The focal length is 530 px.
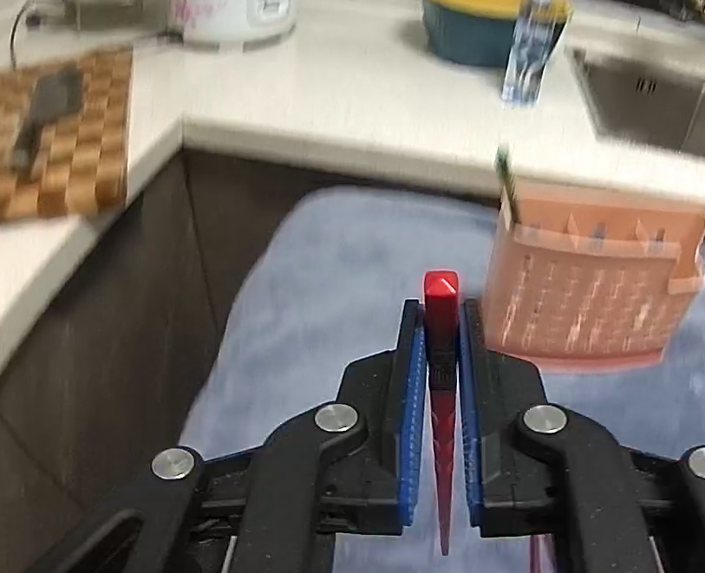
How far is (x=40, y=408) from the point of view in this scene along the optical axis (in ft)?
1.604

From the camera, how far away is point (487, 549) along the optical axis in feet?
1.102

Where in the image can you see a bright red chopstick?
(440, 307)

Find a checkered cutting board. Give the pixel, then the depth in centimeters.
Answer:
[81, 156], 52.8 centimeters

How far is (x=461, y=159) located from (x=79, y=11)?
812mm

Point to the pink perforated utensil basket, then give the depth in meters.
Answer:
(592, 298), 0.389 meters

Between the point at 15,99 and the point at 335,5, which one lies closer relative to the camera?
the point at 15,99

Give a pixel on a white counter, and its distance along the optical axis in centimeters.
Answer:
[354,99], 71.0 centimeters

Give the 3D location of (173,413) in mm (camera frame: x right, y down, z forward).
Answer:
(-299, 218, 842)

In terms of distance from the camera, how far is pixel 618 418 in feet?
1.339

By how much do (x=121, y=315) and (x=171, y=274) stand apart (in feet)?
0.449

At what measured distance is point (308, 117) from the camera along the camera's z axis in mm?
670

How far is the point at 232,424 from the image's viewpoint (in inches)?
16.33

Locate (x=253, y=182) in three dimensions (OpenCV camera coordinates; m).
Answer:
(-0.137, -0.138, 0.715)

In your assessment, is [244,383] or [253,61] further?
[253,61]

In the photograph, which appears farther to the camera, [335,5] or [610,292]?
[335,5]

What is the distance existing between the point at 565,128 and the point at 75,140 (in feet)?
2.124

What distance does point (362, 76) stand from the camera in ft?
2.533

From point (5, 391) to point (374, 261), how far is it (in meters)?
0.406

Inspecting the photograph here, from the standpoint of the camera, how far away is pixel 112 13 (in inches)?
33.81

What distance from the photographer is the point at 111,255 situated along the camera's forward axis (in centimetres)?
58.7
